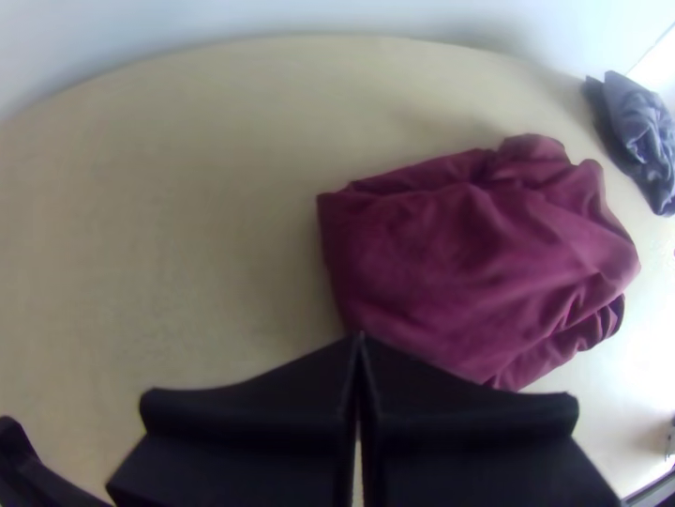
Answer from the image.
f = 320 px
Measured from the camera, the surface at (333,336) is 21.4 centimetres away.
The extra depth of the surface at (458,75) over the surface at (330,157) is 7.9 centimetres.
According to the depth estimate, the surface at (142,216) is 21.9 centimetres from the camera.
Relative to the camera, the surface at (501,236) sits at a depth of 20.9 centimetres.
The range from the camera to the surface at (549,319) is 21.4 centimetres.
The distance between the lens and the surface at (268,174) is 24.8 centimetres.
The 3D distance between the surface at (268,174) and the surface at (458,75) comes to 27.7 centimetres.
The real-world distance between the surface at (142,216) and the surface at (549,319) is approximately 33.2 centimetres.
